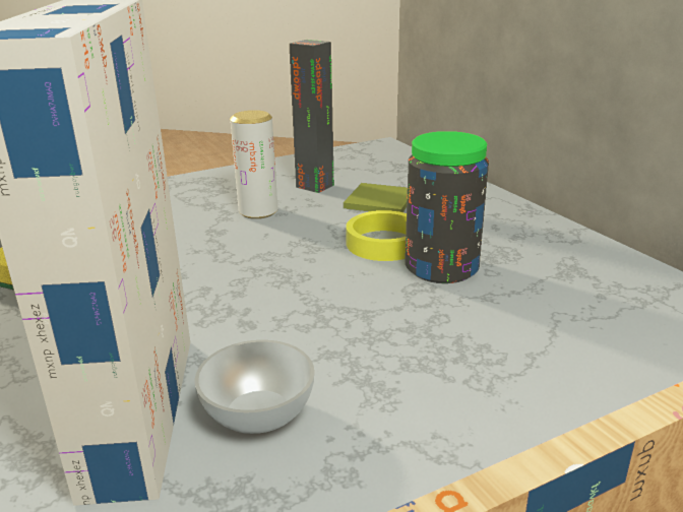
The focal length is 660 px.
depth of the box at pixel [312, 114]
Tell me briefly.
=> Around 35.3 in.
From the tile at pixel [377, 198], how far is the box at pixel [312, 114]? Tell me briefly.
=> It's about 5.7 in.
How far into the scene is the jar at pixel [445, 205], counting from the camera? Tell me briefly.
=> That's 25.8 in.
